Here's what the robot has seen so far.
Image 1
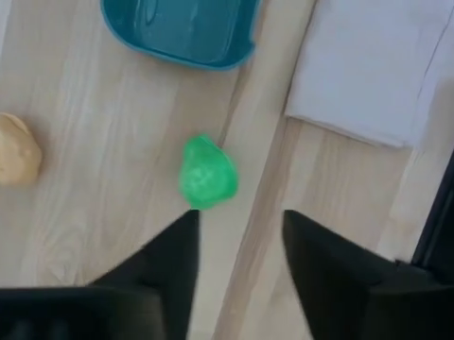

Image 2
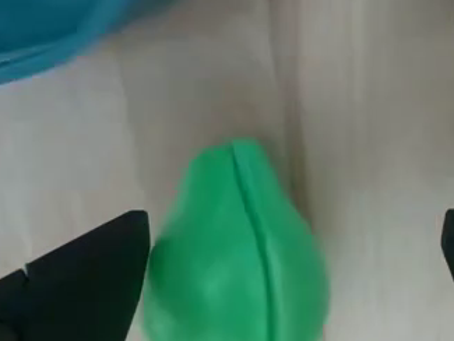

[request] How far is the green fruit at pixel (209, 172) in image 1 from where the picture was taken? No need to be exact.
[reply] 9 inches
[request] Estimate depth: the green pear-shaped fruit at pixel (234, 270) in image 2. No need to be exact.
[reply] 4 inches
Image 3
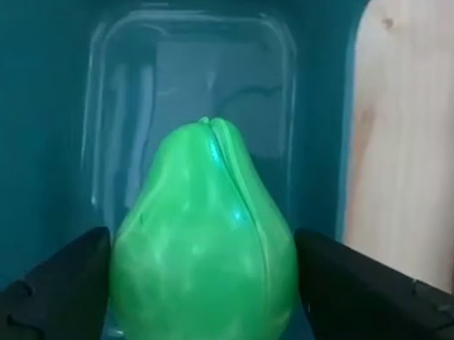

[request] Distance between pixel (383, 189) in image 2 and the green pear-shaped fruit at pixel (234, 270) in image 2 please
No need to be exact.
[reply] 2 inches
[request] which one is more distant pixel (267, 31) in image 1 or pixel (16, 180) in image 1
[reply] pixel (267, 31) in image 1
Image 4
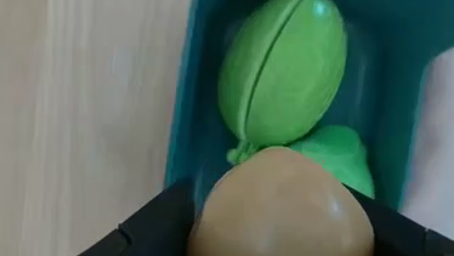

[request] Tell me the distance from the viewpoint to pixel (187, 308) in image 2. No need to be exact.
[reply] 4 inches
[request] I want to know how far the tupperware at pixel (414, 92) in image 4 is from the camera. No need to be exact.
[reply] 7 inches
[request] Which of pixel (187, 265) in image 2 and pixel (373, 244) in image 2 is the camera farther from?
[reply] pixel (373, 244) in image 2
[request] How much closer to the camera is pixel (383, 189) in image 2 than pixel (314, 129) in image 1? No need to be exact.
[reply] 6 inches
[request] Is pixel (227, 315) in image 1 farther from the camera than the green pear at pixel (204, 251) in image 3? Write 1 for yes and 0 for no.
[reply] 1
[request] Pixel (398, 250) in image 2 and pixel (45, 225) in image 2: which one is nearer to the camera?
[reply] pixel (398, 250) in image 2
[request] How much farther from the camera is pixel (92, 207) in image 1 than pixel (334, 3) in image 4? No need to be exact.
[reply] 4 inches
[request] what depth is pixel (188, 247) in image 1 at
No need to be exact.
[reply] 3 inches
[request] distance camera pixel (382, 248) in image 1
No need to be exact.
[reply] 13 inches
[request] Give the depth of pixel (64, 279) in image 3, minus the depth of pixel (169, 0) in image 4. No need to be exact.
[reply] -5 inches
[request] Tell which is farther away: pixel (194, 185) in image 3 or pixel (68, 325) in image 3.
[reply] pixel (194, 185) in image 3
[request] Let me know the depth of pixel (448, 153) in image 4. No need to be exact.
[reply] 8 inches
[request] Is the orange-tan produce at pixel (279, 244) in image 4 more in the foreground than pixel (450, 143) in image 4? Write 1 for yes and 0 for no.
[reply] 1
